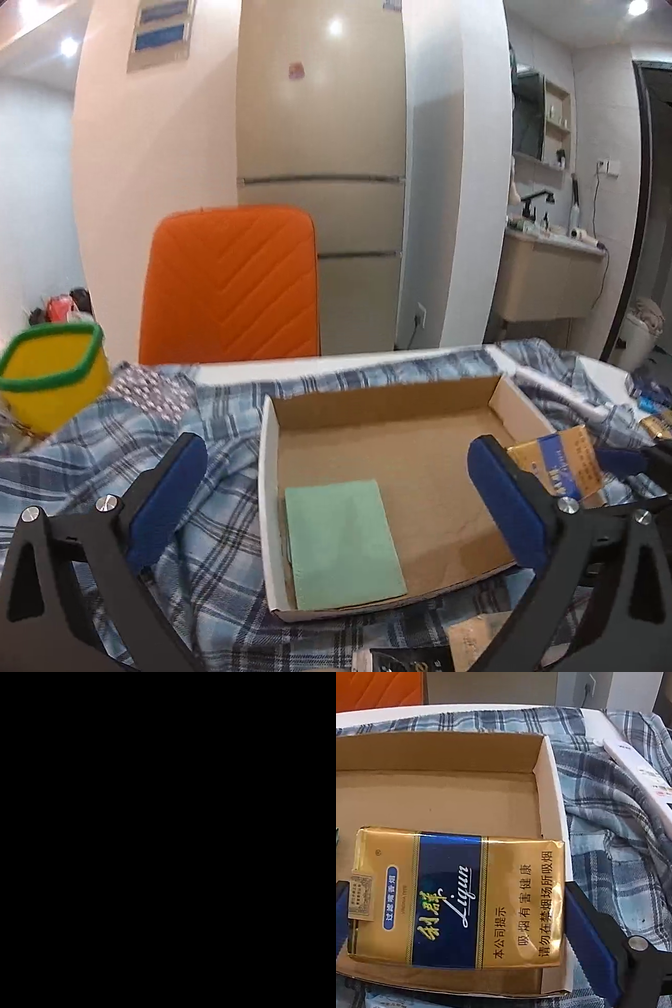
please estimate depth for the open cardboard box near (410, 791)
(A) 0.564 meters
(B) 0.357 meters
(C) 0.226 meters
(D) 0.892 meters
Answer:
C
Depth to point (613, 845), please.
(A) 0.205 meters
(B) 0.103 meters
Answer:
A
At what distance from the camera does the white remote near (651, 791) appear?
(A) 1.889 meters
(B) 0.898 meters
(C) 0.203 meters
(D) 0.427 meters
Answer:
C
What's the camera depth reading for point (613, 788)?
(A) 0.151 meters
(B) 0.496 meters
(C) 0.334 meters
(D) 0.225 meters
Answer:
D
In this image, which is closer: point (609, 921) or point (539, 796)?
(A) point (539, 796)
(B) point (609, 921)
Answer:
B
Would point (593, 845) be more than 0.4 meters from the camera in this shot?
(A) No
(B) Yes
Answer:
A
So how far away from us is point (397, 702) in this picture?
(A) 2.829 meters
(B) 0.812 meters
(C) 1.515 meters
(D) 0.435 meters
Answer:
D
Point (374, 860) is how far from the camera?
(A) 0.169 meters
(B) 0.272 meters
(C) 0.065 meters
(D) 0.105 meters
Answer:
D
